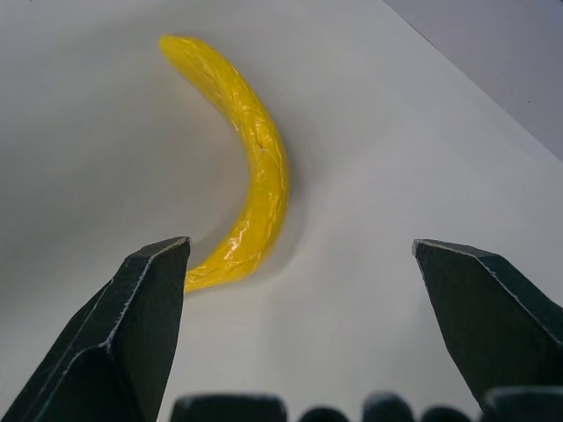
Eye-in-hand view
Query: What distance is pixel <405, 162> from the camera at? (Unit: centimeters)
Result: The depth is 22.2 cm.
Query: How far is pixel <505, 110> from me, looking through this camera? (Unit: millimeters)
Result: About 259 mm.
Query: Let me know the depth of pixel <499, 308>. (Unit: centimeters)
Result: 6.7 cm, roughly.
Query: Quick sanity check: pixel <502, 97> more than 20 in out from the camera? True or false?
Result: False.
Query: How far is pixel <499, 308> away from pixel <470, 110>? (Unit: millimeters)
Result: It's about 228 mm.
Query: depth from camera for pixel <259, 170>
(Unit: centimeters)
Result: Estimated at 17.4 cm.
